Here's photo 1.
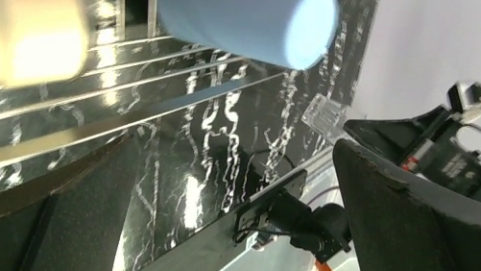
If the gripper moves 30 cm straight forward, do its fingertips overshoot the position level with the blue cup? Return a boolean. true
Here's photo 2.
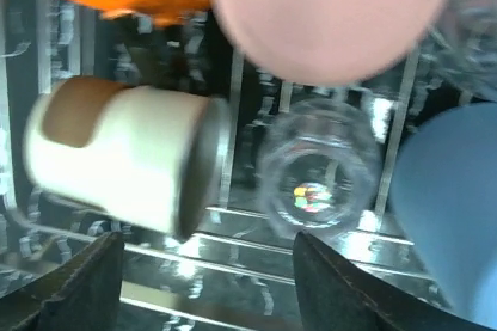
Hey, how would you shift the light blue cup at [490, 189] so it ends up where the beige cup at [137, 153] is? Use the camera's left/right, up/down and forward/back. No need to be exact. 12 cm left, 2 cm up, 6 cm forward
